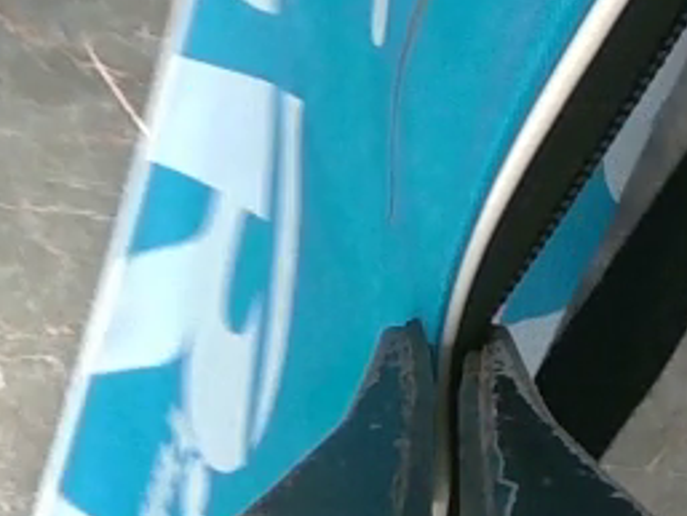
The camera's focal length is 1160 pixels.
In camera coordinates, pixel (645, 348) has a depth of 0.307 m.
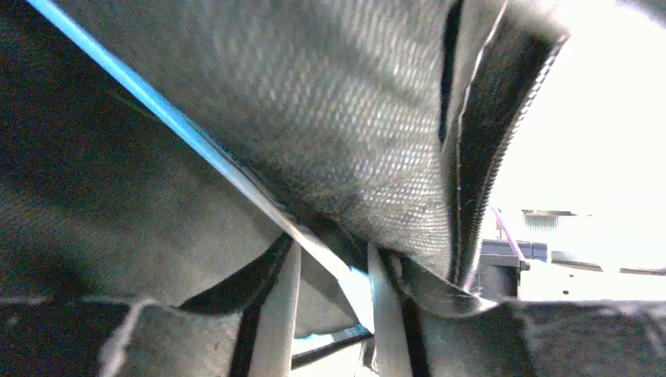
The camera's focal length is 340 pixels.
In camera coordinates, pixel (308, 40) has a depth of 0.066 m.
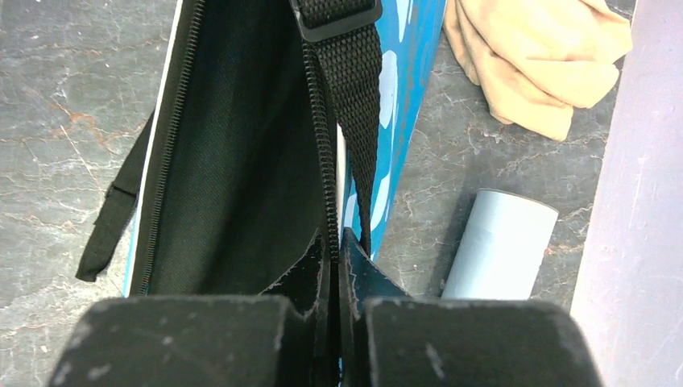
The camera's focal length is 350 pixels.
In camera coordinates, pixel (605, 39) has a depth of 0.328 m.
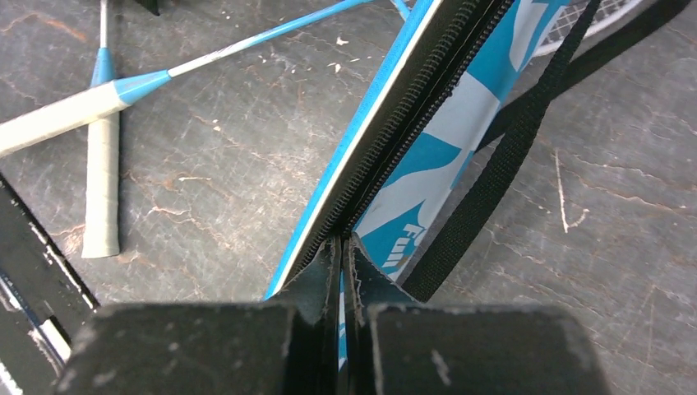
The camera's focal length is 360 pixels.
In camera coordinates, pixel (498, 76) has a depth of 0.162 m.
